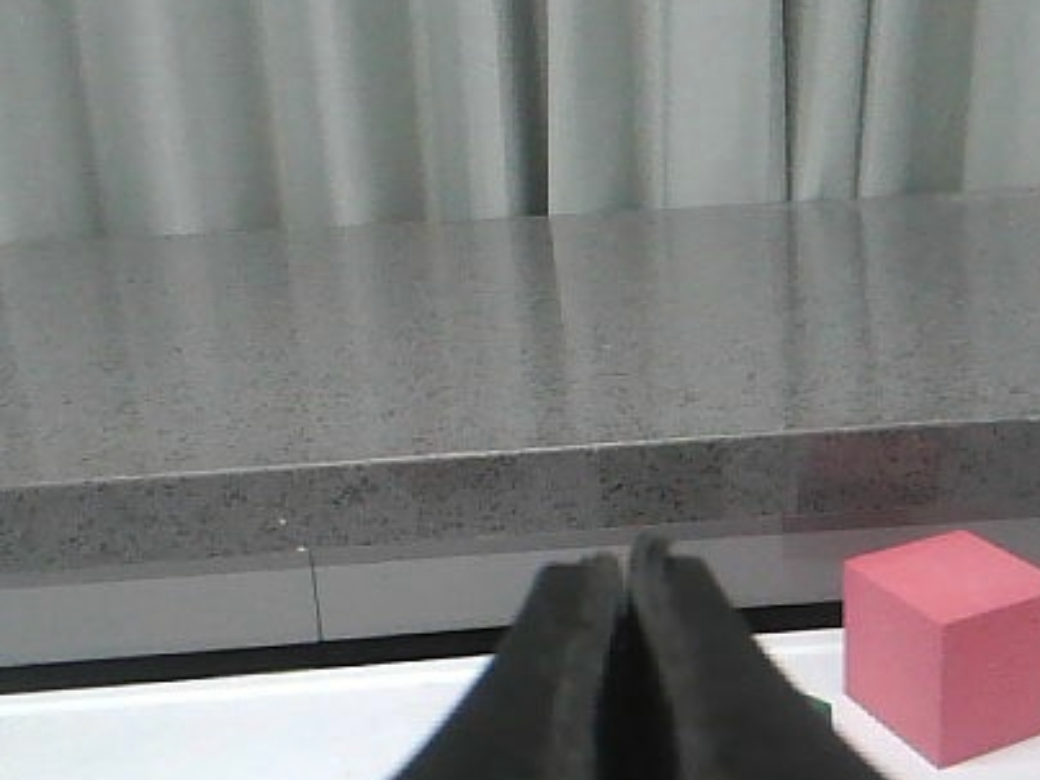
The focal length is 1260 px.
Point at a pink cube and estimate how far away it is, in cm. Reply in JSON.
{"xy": [958, 626], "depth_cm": 45.7}
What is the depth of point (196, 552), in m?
0.546
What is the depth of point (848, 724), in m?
0.500
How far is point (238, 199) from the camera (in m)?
1.155
